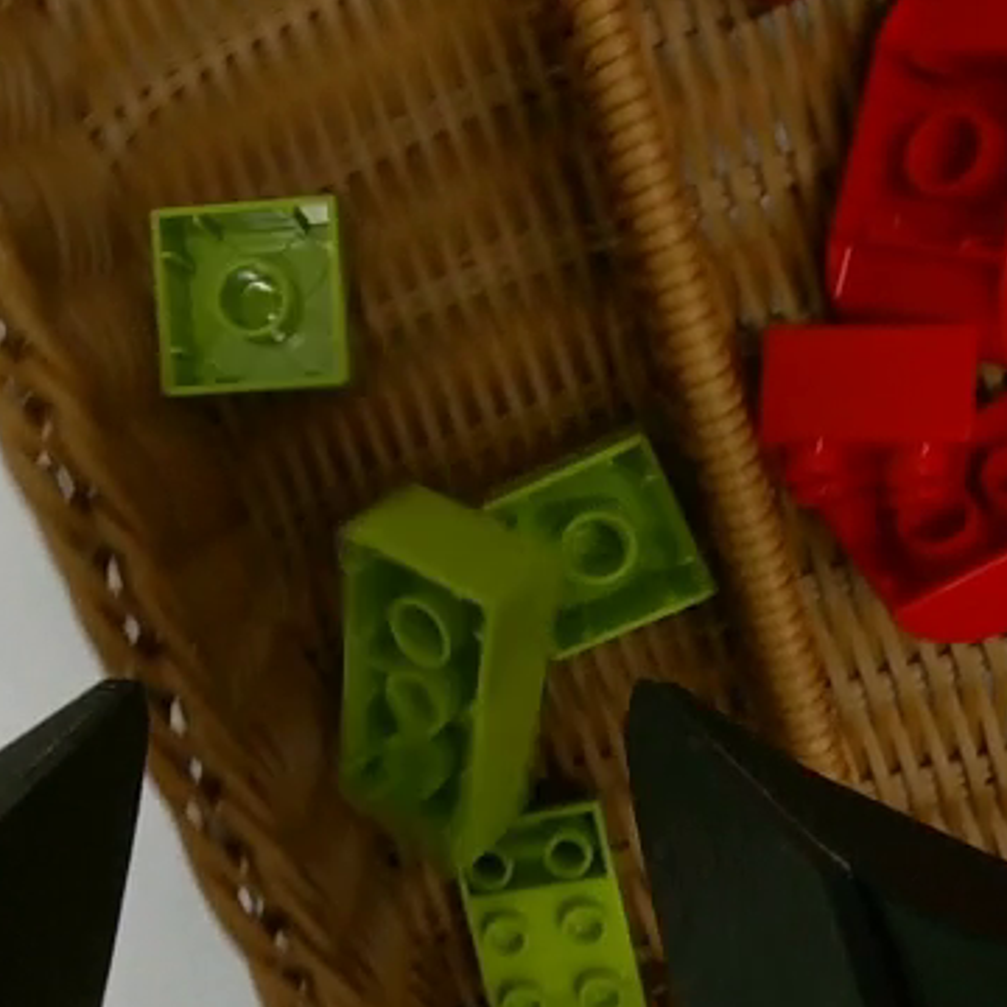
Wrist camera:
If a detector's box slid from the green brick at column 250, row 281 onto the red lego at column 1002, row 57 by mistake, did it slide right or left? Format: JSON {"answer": "right"}
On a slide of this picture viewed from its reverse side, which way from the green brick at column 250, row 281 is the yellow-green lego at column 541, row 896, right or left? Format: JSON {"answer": "left"}
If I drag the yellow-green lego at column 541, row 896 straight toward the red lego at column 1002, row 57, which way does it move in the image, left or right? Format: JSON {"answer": "right"}
